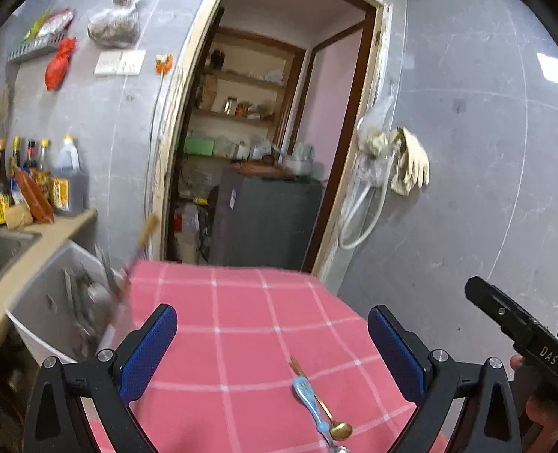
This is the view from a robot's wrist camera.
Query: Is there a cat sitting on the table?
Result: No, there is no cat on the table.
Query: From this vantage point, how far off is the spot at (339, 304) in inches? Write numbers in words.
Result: Eighteen inches.
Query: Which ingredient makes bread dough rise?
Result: Yeast
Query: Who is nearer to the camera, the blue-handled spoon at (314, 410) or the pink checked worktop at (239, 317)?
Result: The blue-handled spoon.
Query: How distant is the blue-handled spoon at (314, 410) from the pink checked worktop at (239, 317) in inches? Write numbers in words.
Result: Eight inches.
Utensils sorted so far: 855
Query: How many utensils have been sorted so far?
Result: So far, 855 utensils have been sorted.
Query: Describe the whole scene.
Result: A pink surface with pale grid lines holds a couple of utensils, with a pale open container to its left. Behind it, an open doorway between grey walls leads to an area with shelves of assorted items. Bottles stand on the left, and pale gloves hang to the right of the doorway.
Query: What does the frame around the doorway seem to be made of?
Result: The door frame seems to be made of wood.
